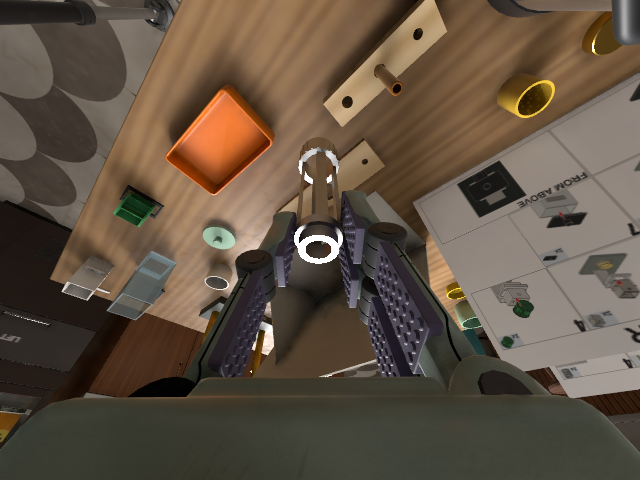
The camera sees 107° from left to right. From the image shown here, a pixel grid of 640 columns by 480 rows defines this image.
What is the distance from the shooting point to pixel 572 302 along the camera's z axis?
12.34 inches

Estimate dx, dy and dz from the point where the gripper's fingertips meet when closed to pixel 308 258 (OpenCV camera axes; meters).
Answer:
(-0.006, 0.011, 0.001)

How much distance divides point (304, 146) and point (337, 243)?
0.11 meters

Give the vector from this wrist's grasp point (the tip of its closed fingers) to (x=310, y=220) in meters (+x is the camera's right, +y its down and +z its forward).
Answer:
(-0.004, -0.010, -0.006)

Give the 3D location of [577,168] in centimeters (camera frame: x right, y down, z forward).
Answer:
(35.5, -9.9, 32.6)

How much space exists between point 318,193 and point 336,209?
0.02 metres

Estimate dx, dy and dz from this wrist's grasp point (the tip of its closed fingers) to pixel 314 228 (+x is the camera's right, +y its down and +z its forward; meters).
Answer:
(-0.002, -0.006, -0.008)

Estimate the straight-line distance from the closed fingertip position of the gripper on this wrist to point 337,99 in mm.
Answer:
258

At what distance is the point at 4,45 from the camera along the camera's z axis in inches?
35.87

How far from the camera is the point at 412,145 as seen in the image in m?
0.38

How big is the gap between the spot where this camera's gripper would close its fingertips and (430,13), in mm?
296

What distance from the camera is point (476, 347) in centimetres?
205.4

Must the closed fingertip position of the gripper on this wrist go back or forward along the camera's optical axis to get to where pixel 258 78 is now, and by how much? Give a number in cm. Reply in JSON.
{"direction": "forward", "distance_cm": 18.3}

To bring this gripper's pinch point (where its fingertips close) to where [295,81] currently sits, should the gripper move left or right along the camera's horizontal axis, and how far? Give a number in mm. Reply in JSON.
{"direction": "left", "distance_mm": 32}

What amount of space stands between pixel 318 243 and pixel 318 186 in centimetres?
3.5

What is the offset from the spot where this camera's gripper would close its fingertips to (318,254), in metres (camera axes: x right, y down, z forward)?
(0.000, 0.009, 0.004)

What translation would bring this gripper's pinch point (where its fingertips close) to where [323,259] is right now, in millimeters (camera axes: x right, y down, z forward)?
(3, 11, 2)

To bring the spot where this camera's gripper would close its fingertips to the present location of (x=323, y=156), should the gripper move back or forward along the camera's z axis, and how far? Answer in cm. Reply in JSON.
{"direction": "forward", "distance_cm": 4.7}

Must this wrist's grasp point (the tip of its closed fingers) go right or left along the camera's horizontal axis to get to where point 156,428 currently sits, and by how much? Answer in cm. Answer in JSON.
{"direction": "left", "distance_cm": 2.1}

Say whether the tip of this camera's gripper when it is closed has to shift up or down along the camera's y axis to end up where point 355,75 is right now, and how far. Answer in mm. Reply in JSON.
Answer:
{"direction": "up", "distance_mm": 202}
